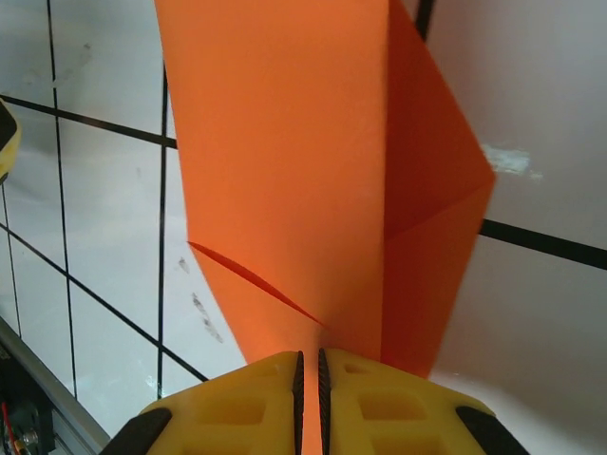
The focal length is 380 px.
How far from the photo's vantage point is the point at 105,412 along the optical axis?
24.2 centimetres

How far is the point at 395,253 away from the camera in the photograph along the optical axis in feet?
0.309

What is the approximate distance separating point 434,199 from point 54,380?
1.086 feet

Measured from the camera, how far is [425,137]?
3.43 inches

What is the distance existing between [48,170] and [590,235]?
10.43 inches

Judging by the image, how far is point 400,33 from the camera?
0.288 ft

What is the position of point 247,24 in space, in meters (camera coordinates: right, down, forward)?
(-0.012, -0.045, 0.083)

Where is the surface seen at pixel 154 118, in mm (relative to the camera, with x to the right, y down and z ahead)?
(-62, -45, 156)

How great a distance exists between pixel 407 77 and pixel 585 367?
7.5 centimetres

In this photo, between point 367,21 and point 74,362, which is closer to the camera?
point 367,21

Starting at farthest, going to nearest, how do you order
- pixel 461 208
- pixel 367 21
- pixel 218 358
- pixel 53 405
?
pixel 53 405 > pixel 218 358 > pixel 461 208 > pixel 367 21

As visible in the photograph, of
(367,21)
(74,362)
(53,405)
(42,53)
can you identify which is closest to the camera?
(367,21)

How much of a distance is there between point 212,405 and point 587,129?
90 mm

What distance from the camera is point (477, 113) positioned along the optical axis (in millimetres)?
85

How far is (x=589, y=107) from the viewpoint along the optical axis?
0.241 ft

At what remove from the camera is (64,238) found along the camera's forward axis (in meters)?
0.233

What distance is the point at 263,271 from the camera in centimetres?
10.3

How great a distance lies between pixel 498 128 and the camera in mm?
83

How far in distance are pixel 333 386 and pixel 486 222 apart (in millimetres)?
52

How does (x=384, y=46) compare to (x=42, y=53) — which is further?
(x=42, y=53)

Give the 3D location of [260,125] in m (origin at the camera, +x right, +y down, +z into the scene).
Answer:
(-0.010, -0.024, 0.087)

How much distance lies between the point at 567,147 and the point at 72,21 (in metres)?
0.213

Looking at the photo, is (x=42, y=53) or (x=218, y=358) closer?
(x=218, y=358)
